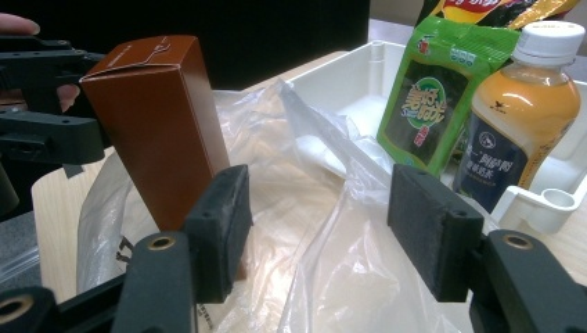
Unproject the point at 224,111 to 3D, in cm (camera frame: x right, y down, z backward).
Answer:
(-6.7, -5.5, -29.9)

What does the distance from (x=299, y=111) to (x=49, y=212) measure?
1.091 ft

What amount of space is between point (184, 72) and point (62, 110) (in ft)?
0.410

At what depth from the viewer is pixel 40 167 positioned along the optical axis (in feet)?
3.295

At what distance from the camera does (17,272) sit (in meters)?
1.097

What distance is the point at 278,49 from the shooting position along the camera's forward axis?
1.441 metres

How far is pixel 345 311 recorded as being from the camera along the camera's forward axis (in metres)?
0.228

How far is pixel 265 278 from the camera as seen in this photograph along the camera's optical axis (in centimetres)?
25.6

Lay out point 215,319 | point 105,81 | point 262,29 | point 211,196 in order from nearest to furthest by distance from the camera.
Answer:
point 211,196 → point 105,81 → point 215,319 → point 262,29

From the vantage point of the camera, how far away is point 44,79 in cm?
18.9

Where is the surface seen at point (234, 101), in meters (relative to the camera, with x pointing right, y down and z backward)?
(-0.059, -0.065, -0.303)

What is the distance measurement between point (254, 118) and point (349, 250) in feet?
0.492

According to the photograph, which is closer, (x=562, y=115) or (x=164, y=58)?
(x=164, y=58)

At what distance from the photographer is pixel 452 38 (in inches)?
10.74

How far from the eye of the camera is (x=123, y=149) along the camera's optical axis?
164 millimetres

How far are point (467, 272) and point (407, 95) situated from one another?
279mm

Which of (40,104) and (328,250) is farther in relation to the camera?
(328,250)
